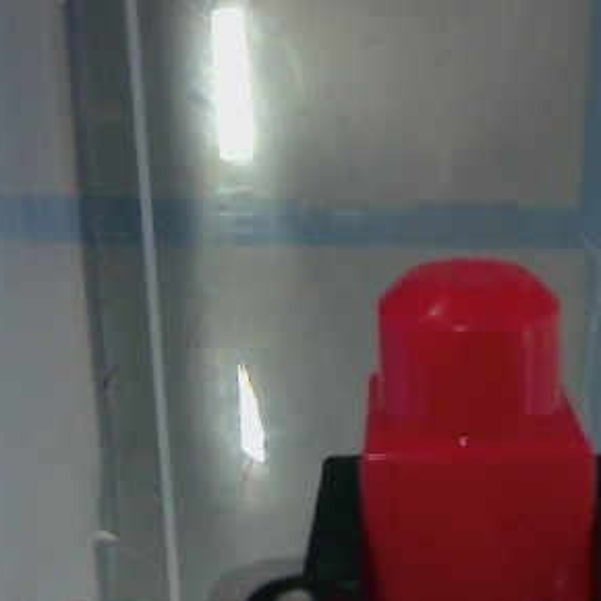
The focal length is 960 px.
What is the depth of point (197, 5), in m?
0.183
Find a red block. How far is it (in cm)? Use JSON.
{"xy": [479, 496], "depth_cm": 12.8}
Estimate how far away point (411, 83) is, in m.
0.186
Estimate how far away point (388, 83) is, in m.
0.186
